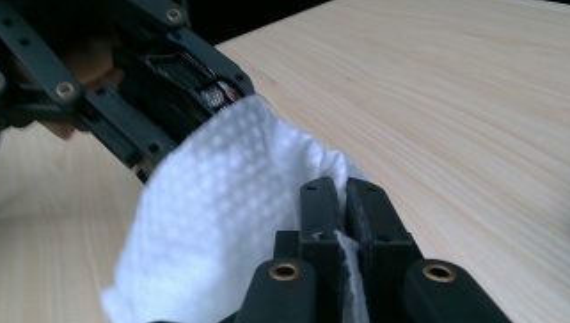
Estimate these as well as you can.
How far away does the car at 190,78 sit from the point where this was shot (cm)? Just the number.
14.4
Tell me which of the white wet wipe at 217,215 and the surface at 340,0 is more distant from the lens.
surface at 340,0
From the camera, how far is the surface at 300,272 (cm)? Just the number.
6.8
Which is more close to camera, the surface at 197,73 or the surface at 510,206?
surface at 197,73
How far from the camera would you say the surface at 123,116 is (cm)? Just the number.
12.8
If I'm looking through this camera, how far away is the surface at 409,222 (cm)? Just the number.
22.7
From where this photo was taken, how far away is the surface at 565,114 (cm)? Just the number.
27.3
